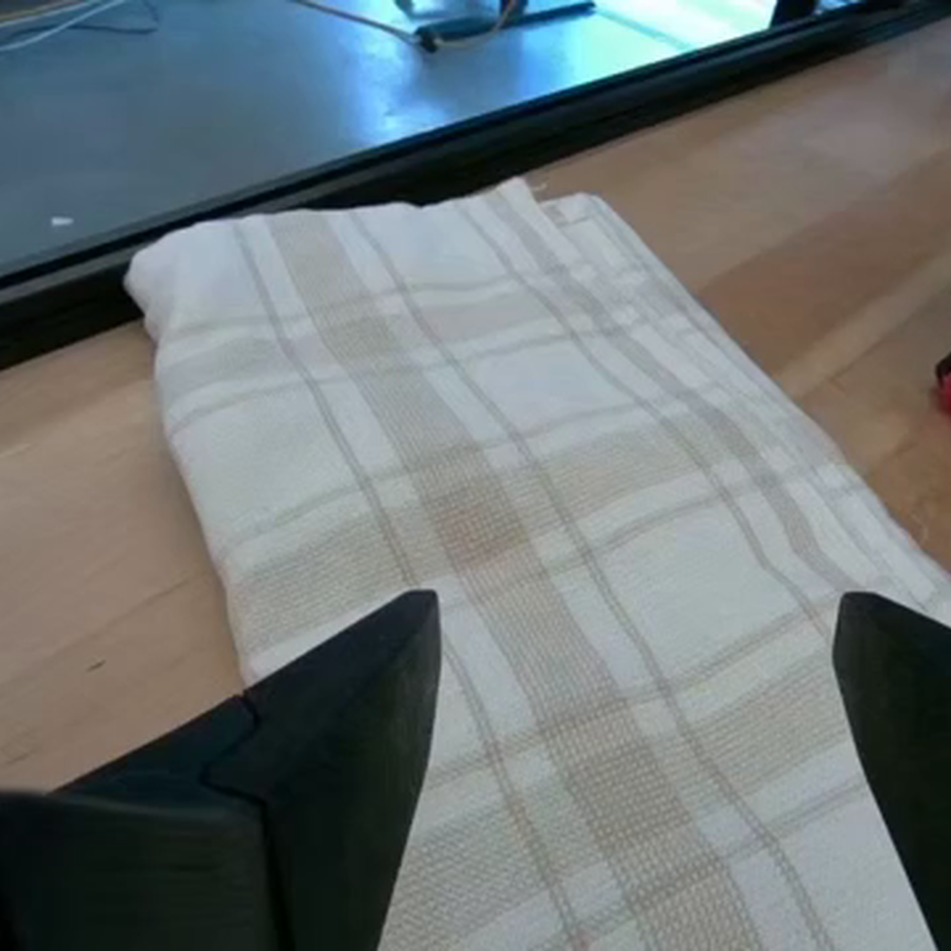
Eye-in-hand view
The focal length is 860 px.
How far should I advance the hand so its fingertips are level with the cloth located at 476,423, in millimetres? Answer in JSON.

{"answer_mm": 139}

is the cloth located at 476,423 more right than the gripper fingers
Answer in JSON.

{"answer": false}

